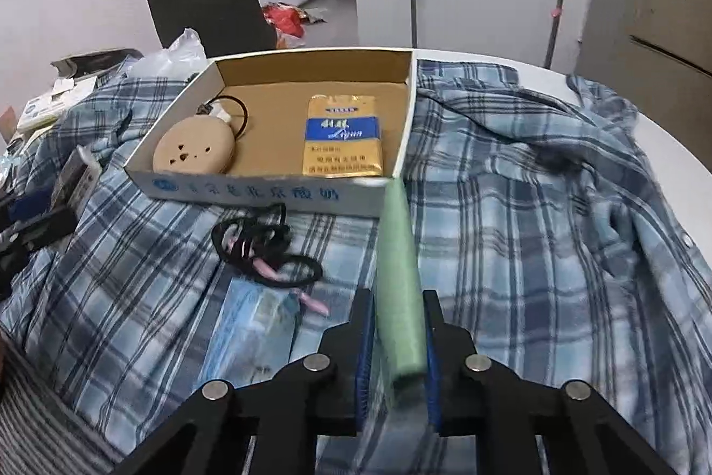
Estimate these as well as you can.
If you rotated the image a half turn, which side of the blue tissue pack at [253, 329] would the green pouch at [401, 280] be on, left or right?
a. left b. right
a.
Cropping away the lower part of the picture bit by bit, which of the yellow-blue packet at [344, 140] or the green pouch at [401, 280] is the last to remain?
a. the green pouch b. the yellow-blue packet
b.
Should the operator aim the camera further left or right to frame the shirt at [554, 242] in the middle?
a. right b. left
a.
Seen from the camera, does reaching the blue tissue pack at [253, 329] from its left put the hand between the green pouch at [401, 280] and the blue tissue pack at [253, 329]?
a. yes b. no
b.
